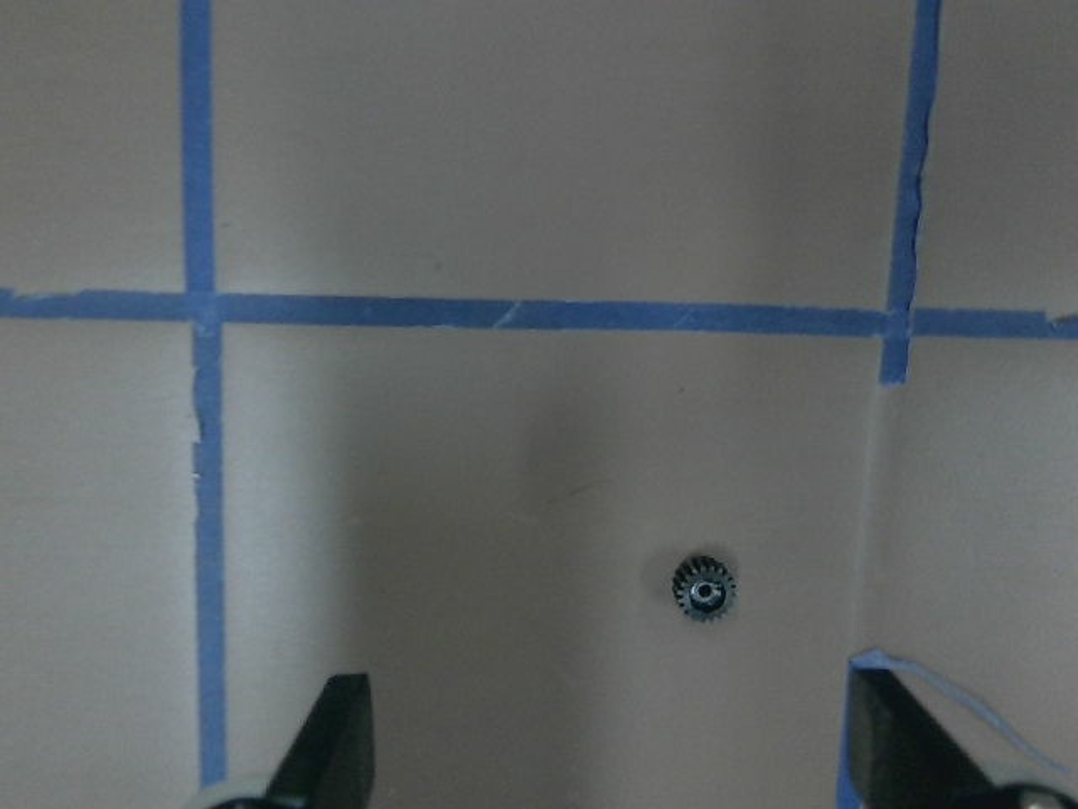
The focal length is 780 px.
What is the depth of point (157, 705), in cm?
28.5
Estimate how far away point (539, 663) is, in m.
0.291
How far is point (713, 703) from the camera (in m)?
0.296
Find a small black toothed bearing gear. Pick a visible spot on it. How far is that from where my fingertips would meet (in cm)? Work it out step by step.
Where the fingertips would meet: at (604, 687), depth ≈ 16.0 cm
Small black toothed bearing gear: at (704, 589), depth ≈ 28.6 cm
Forward = object depth - fingertip depth = 28.6 - 16.0 = 12.6 cm
Right of the fingertips ≈ 4.7 cm
Down from the fingertips ≈ 0.9 cm
Distance = √(forward² + right² + down²) = √(12.6² + 4.7² + 0.9²) = 13.5 cm
